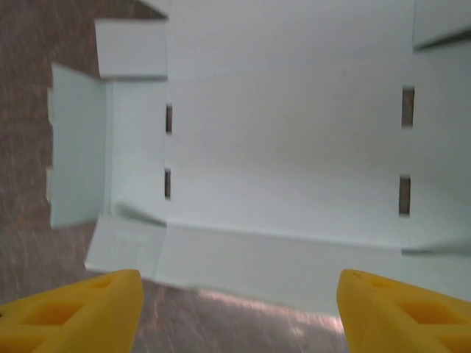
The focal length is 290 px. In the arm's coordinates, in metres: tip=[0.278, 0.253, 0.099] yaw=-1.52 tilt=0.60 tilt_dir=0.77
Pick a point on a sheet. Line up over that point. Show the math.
Sheet: pixel (287, 147)
Spot straight below the gripper: (298, 232)
Error right in the picture ≈ -0.006 m
Error up in the picture ≈ 0.050 m
Picture right, in the arm's axes = (cos(yaw), sin(yaw)) = (cos(-1.52), sin(-1.52)) = (0.051, -0.999)
Picture up, in the arm's axes = (-sin(yaw), cos(yaw)) = (0.999, 0.051)
Move = error right × picture right + error up × picture up = -0.006 × (0.051, -0.999) + 0.050 × (0.999, 0.051) = (0.050, 0.009) m
Target = tip + move = (0.278, 0.253) + (0.050, 0.009) = (0.328, 0.262) m
Length of the move = √(0.050² + 0.009²) = 0.051 m
Lined up to begin with (within 0.02 m)? 0.051 ≥ 0.02, so no
